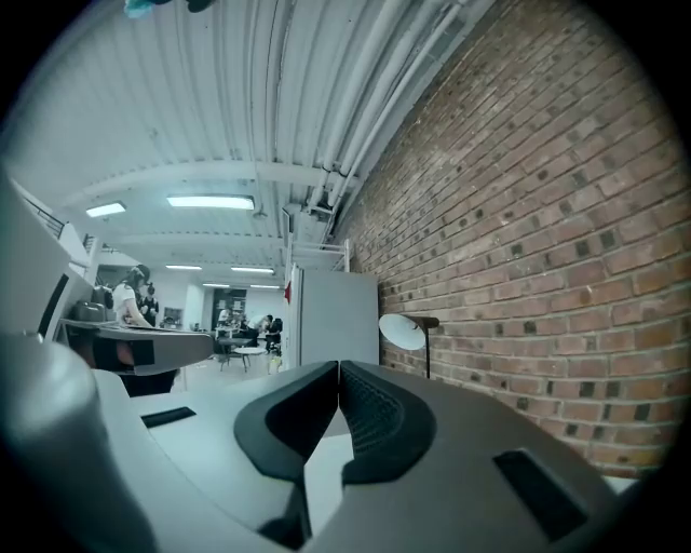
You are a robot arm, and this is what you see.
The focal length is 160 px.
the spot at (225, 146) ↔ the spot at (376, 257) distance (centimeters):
198
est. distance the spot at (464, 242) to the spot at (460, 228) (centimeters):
6
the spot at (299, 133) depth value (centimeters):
128
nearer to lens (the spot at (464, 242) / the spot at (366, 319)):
spot at (464, 242)
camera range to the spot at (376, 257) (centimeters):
125
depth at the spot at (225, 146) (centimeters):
123
